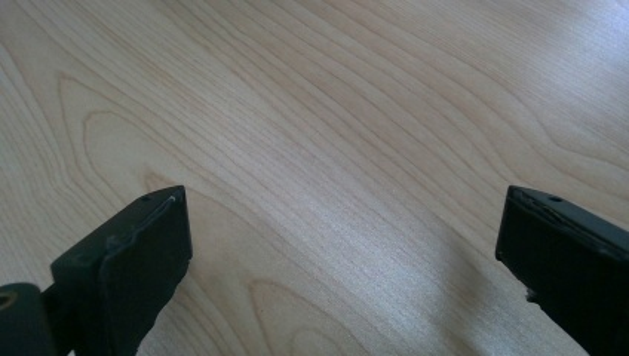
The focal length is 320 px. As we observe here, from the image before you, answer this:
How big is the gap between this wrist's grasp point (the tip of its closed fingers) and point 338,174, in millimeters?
12

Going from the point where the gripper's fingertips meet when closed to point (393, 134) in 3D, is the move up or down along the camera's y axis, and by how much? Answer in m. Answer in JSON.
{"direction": "up", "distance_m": 0.024}

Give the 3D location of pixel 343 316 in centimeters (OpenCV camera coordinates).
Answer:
(0.9, 4.3, 9.9)

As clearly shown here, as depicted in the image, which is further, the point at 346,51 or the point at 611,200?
the point at 346,51

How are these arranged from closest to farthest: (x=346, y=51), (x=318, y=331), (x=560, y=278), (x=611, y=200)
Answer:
1. (x=560, y=278)
2. (x=318, y=331)
3. (x=611, y=200)
4. (x=346, y=51)

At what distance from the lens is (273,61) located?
14.8 cm

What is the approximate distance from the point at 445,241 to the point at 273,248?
5.9 cm

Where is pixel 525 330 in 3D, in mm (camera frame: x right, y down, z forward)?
(65, 47, 98)

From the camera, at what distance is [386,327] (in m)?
0.098

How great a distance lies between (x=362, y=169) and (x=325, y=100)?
0.036 meters

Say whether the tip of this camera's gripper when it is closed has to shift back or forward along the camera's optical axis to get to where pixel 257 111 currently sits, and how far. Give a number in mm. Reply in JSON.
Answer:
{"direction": "forward", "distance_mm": 22}

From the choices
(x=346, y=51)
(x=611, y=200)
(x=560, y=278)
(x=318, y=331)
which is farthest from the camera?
(x=346, y=51)

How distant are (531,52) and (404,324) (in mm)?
140

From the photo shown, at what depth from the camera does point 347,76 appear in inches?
5.66

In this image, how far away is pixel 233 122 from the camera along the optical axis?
0.433ft

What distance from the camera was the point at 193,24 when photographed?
0.159 meters

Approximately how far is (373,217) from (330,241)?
0.018 m

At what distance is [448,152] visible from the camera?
12.6 cm

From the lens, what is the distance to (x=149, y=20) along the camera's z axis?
0.527 feet

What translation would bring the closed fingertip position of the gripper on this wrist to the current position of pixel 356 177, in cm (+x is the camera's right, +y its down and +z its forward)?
(0.7, -0.7, 0.9)

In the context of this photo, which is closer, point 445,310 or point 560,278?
point 560,278

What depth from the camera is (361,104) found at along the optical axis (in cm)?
13.7

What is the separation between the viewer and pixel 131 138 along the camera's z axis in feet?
0.420

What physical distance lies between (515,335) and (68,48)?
0.215m

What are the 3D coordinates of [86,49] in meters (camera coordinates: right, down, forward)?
(-0.107, -0.060, 0.151)

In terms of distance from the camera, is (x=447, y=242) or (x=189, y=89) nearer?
(x=447, y=242)

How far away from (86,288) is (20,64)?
0.492 ft
